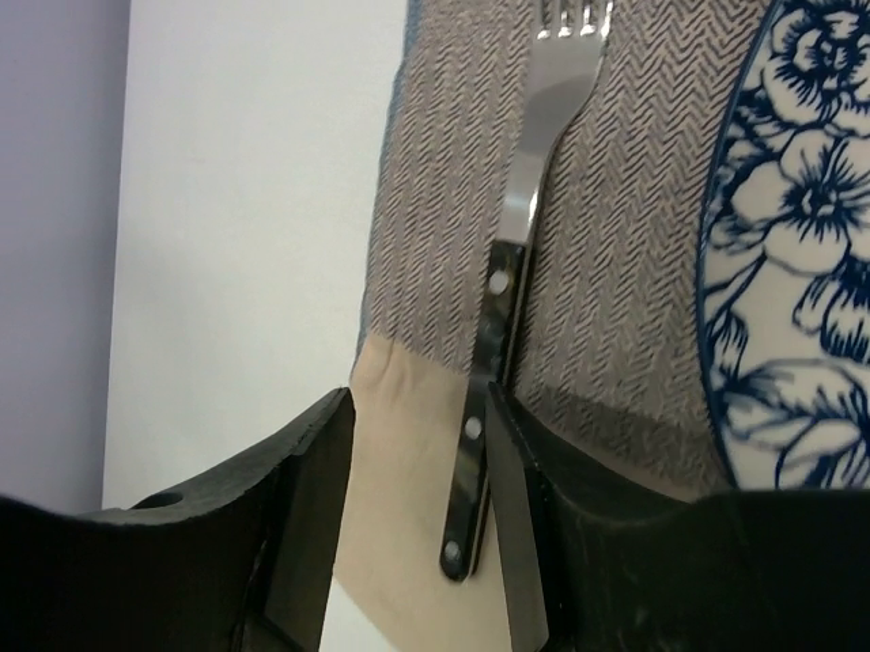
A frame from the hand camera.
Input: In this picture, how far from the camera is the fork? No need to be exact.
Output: Estimated at 14 centimetres.
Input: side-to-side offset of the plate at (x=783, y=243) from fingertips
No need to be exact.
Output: It's 7 centimetres right.
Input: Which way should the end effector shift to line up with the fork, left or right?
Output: Looks like right.
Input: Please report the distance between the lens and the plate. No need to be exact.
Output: Looks like 10 centimetres.
